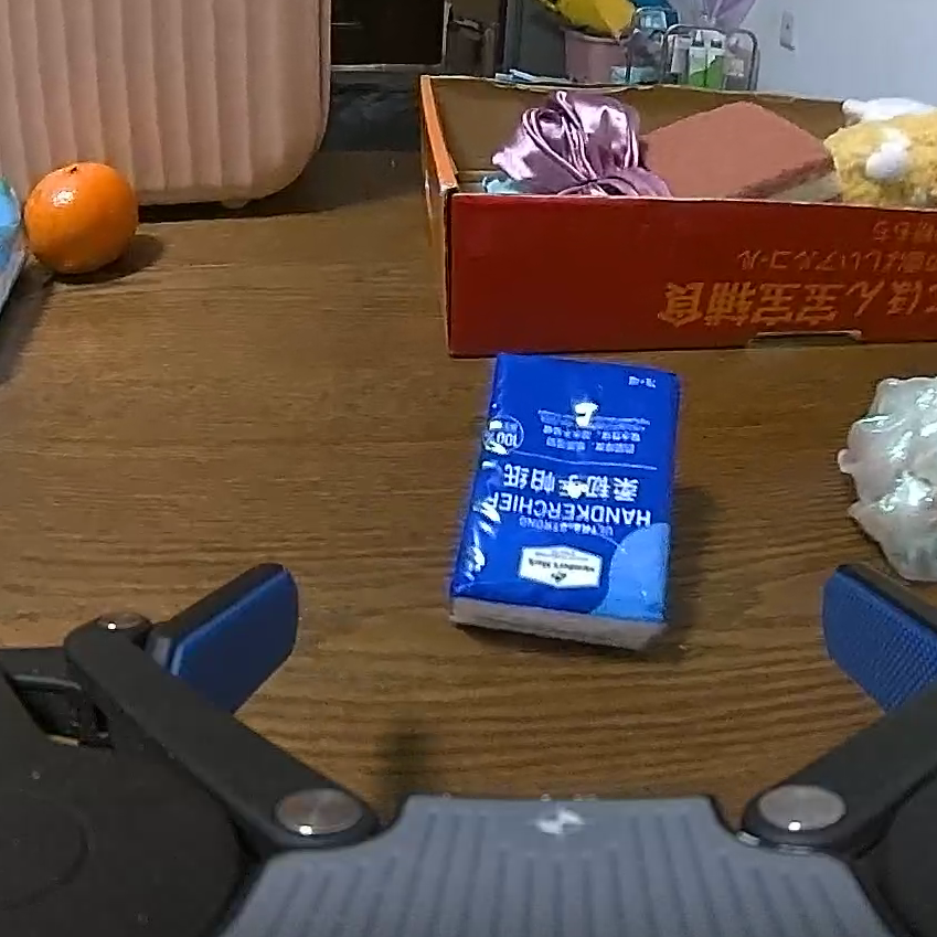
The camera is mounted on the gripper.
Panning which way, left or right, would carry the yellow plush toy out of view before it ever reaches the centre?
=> left
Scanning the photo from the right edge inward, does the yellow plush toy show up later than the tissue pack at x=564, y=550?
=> no
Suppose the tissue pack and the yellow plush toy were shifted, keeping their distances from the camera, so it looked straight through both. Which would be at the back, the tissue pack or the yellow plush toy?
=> the yellow plush toy
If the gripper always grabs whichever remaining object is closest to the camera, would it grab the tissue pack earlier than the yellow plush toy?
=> yes
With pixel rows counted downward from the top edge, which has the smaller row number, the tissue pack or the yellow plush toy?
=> the yellow plush toy
